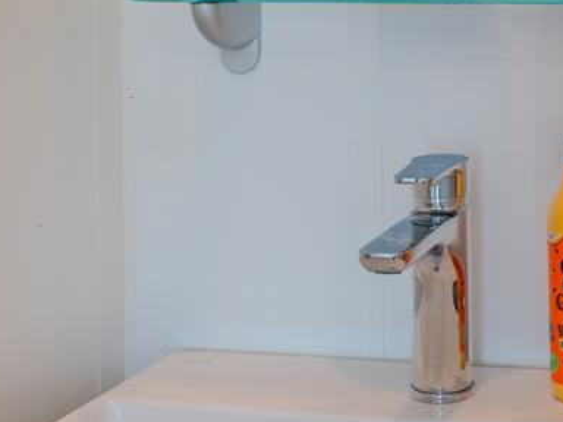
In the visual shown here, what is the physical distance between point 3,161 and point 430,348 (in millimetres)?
384

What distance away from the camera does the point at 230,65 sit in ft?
4.76

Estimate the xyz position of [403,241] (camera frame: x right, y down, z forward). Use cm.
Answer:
(9, 2, 119)

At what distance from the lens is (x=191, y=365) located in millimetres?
1429

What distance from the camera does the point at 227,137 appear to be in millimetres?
1460

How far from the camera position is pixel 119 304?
1.50 metres

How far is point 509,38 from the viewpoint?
138cm

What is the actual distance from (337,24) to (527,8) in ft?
0.56

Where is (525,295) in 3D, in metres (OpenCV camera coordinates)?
(0.22, 0.08, 1.41)

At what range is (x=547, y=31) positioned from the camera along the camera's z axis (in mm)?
1370

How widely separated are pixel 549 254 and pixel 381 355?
233 mm

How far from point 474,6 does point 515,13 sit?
0.12ft

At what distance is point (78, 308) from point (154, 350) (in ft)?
0.38

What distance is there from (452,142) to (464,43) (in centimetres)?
9

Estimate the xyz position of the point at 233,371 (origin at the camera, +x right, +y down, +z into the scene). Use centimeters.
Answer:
(-4, 14, 141)

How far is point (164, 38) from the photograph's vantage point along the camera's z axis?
147 cm

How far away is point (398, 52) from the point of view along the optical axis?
141 centimetres

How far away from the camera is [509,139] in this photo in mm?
1393
